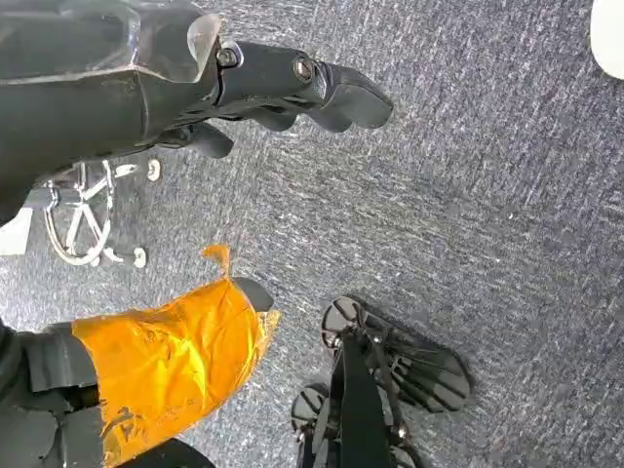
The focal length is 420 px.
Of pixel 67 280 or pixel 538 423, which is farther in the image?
pixel 67 280

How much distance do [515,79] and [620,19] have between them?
0.365 ft

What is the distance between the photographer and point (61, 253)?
1058 millimetres

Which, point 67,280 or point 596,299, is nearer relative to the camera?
point 596,299

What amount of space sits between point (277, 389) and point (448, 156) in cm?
50.0

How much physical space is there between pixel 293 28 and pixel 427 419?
0.66 m

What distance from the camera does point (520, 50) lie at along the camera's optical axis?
21.02 inches

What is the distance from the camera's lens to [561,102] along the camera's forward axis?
20.24 inches

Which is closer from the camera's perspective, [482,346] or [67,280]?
[482,346]

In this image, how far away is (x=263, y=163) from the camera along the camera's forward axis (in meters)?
0.76

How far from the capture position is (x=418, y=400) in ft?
1.99

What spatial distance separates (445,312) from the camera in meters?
0.60

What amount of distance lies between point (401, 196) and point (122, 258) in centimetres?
70.4

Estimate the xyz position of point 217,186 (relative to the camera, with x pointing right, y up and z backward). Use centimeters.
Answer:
(-18.7, 9.3, -81.6)

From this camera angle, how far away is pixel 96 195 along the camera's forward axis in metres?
1.00

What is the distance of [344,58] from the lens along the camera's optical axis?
26.07 inches

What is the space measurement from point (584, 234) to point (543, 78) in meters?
0.20

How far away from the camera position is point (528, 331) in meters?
0.54

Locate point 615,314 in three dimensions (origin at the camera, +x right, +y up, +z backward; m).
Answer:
(0.347, -0.092, -0.494)

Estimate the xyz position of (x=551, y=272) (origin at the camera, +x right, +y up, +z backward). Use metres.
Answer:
(0.293, -0.047, -0.527)

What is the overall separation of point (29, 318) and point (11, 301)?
0.13 meters
